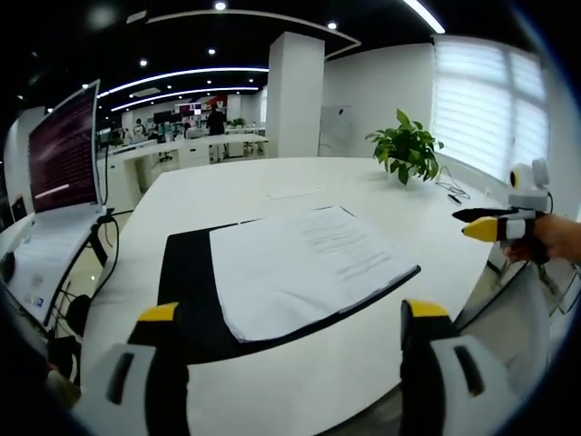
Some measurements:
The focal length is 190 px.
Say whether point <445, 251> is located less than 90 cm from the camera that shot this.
yes
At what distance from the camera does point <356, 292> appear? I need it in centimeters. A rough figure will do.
Seen from the camera, point <356, 292> lies at a depth of 27 cm.
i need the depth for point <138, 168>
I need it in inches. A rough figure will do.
The z-distance from the camera to point <138, 168> is 90 in.
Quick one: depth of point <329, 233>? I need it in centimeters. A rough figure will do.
The distance from the camera to point <329, 233> is 42 cm.
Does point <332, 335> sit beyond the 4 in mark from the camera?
yes
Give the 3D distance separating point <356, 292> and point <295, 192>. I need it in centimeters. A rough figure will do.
The distance of point <356, 292> from point <295, 192> is about 45 cm.
